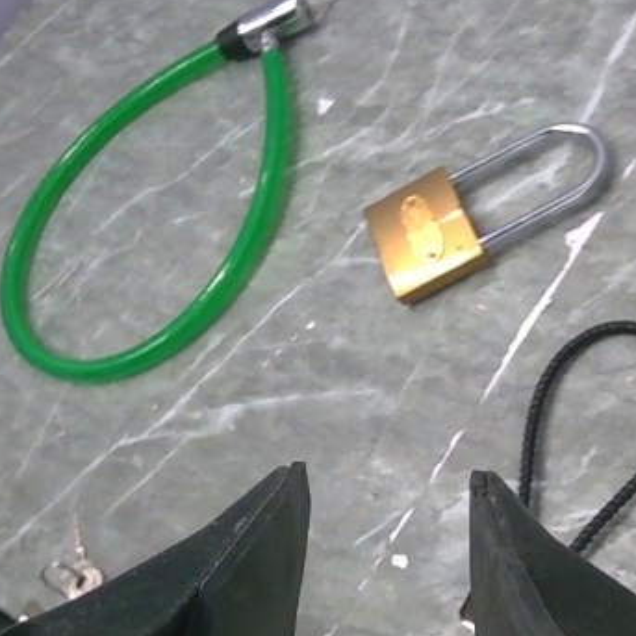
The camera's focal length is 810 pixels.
What does the padlock @ [436, 251] measure lengthwise?
11.4 centimeters
